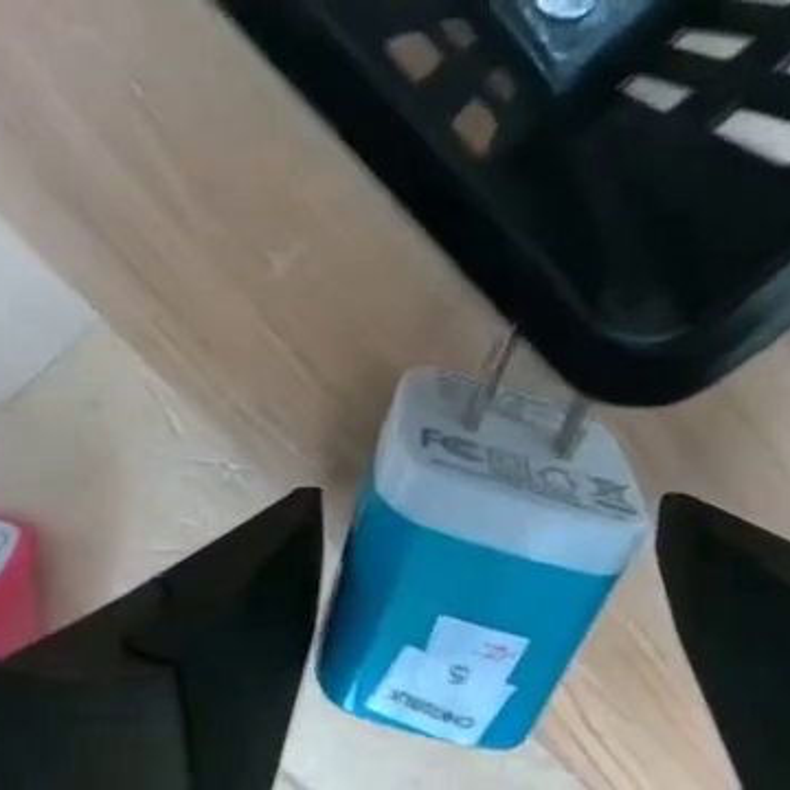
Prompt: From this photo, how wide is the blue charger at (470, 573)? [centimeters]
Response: About 3.1 cm, judging by the image.

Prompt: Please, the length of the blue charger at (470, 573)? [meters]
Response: I'd guess 0.046 m.

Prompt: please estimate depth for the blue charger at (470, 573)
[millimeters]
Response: It's about 79 mm away.

